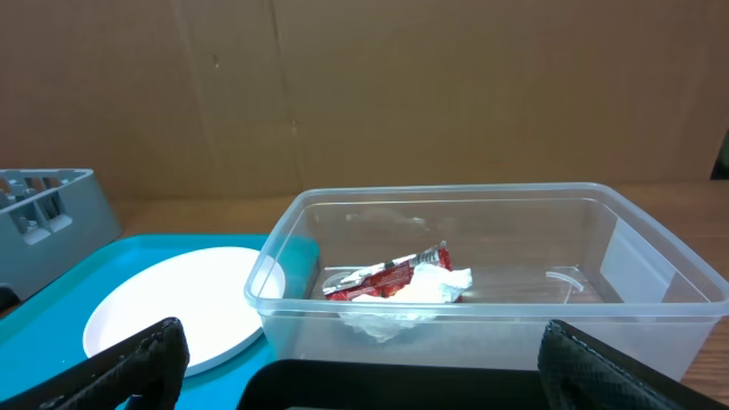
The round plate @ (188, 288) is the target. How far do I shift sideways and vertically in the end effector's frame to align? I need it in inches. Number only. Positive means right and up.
-7.7, -7.4
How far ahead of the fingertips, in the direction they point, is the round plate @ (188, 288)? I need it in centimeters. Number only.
26.2
